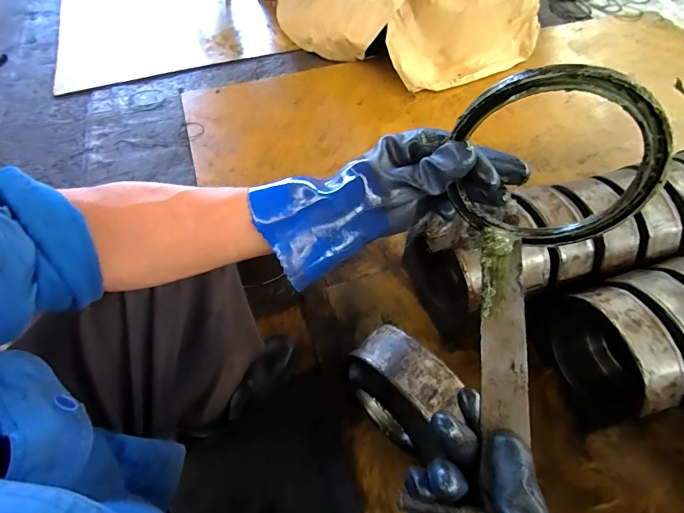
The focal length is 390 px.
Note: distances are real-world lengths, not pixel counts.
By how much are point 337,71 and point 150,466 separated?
4.580 feet

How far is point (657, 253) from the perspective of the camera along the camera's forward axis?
786 mm

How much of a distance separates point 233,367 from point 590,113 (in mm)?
1443

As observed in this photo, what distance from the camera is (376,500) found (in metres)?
0.71

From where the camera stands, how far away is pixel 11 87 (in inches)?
56.21

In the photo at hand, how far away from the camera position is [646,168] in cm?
28.6

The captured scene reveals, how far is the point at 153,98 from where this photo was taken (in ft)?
4.53

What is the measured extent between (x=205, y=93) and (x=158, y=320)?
1198 mm

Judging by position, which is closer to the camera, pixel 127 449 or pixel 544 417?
pixel 127 449

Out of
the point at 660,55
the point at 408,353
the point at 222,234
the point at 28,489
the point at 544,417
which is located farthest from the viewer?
the point at 660,55

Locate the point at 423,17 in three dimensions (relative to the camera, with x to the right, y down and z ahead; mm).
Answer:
(288, -838, 1355)

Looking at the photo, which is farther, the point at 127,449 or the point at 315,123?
the point at 315,123

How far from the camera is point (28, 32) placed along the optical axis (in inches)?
64.61

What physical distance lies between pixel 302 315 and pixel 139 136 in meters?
0.85

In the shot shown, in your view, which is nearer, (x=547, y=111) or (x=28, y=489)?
(x=28, y=489)

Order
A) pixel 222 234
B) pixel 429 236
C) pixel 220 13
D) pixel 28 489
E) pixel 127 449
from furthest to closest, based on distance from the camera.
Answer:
pixel 220 13, pixel 429 236, pixel 127 449, pixel 222 234, pixel 28 489

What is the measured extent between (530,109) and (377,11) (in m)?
0.64

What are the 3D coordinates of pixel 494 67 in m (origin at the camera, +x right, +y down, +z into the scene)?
(0.590, -0.730, 1.492)

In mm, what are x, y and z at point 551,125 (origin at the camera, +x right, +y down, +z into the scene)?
(721, -450, 1326)

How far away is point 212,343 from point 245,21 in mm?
1753

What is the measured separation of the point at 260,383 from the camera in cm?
77.1

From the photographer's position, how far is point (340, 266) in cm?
96.4

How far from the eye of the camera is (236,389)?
2.311 ft
